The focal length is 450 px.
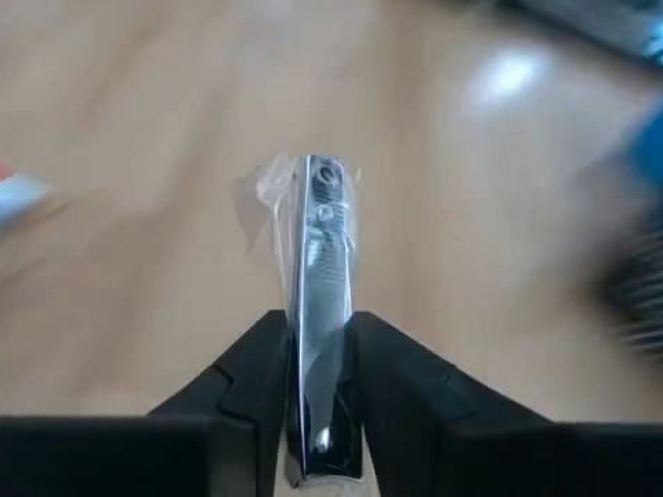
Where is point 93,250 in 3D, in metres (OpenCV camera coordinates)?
(-0.096, 0.001, 0.171)

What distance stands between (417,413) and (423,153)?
245 mm

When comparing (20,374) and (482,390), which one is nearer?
(482,390)

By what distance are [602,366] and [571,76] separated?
0.328m

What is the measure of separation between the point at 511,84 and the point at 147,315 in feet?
1.201

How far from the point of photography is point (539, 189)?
32.0 centimetres

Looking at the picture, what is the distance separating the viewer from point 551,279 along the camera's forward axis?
0.269 meters

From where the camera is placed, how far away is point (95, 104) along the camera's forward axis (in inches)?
8.48

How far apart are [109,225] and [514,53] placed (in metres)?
0.415

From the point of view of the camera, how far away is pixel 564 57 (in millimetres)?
487

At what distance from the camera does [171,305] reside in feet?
0.563

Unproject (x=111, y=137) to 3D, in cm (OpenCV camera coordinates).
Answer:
(-10.6, -5.4, 20.7)

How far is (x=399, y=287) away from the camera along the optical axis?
222mm

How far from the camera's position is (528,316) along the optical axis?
244mm

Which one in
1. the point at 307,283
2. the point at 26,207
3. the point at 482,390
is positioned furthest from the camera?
the point at 26,207

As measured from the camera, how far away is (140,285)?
0.561 feet

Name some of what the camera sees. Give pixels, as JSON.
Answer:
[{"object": "clear wrapper", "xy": [321, 262]}]
